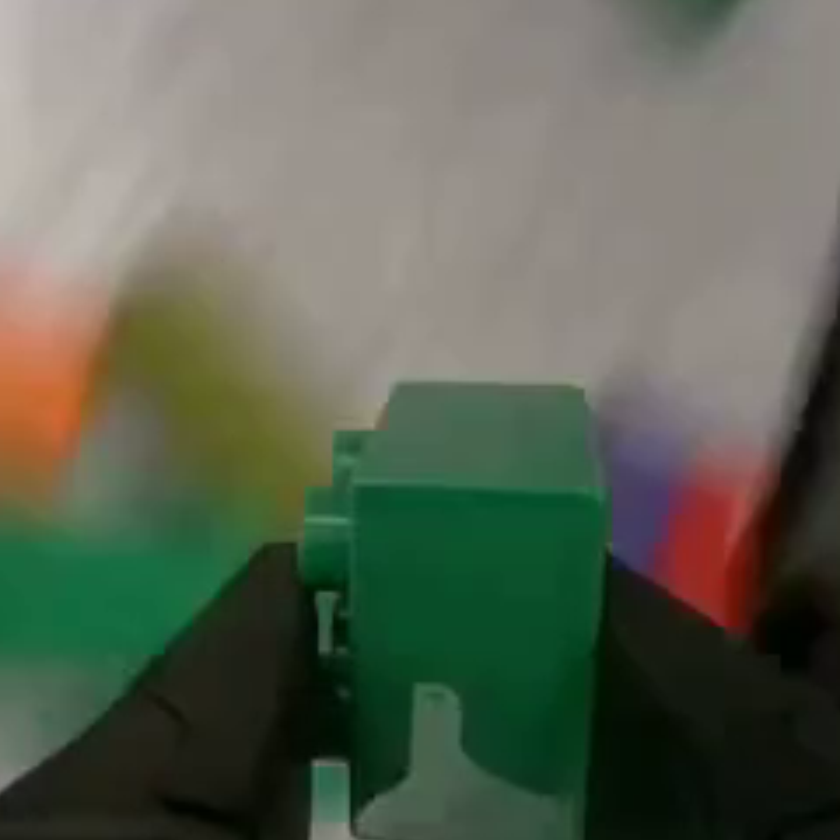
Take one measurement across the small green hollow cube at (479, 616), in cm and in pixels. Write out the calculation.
True span ≈ 1.9 cm
Edges: (346, 604), (597, 627)
Apparent span = √((597 − 346)² + (627 − 604)²) = 252 px
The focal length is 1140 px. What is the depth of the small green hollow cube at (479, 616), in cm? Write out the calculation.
Depth = focal length × true span / apparent span = 1140 × 1.9 / 252 = 8.6 cm
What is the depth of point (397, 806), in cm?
8.7
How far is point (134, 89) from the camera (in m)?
0.204
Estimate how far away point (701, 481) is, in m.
0.266
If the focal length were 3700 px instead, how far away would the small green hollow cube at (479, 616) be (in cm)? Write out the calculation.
Depth = focal length × true span / apparent span = 3700 × 1.9 / 252 = 27.9 cm
